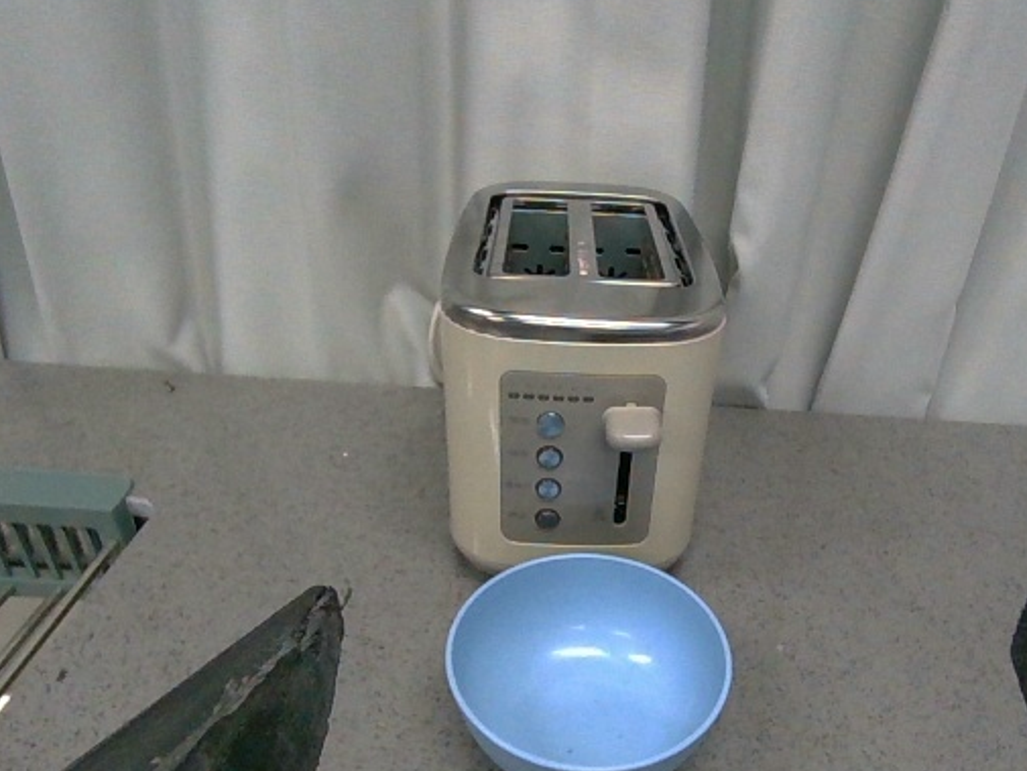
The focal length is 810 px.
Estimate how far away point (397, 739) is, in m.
0.405
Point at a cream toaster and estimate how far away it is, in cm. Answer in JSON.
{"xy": [580, 318], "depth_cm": 39.8}
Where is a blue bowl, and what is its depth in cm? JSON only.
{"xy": [588, 664], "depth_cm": 44.5}
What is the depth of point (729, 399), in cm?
69.8
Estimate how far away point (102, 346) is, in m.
0.705
